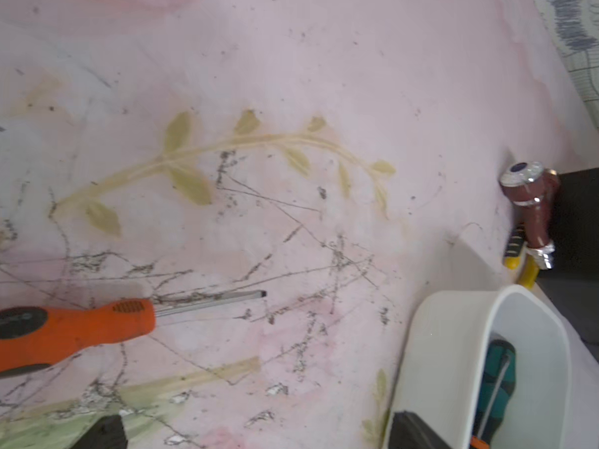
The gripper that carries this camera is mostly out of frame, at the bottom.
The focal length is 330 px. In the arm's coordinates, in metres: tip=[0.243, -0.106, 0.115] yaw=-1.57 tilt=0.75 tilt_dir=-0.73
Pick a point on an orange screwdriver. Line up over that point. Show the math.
Orange screwdriver: pixel (45, 333)
Spot straight below the gripper: (160, 355)
Gap right in the picture ≈ -0.052 m
Gap up in the picture ≈ 0.020 m
Picture right, in the arm's axes = (cos(yaw), sin(yaw)) = (cos(-1.57), sin(-1.57)) = (0.001, -1.000)
Picture up, in the arm's axes = (-sin(yaw), cos(yaw)) = (1.000, 0.001)
Move = gap right · picture right + gap up · picture up = -0.052 · (0.001, -1.000) + 0.020 · (1.000, 0.001) = (0.020, 0.052) m
Target = tip + move = (0.243, -0.106) + (0.020, 0.052) = (0.263, -0.054) m
Length of the move = √(0.020² + 0.052²) = 0.056 m
Already lined up (within 0.02 m)? 0.056 ≥ 0.02, so no
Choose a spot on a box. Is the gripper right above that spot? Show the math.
Box: pixel (451, 326)
Spot straight below the gripper: (160, 355)
Gap right in the picture ≈ 0.203 m
Gap up in the picture ≈ 0.002 m
Picture right, in the arm's axes = (cos(yaw), sin(yaw)) = (cos(-1.57), sin(-1.57)) = (0.001, -1.000)
Picture up, in the arm's axes = (-sin(yaw), cos(yaw)) = (1.000, 0.001)
Move = gap right · picture right + gap up · picture up = 0.203 · (0.001, -1.000) + 0.002 · (1.000, 0.001) = (0.002, -0.203) m
Target = tip + move = (0.243, -0.106) + (0.002, -0.203) = (0.245, -0.309) m
Length of the move = √(0.002² + (-0.203)²) = 0.203 m
Lined up (within 0.02 m)? 0.203 ≥ 0.02, so no
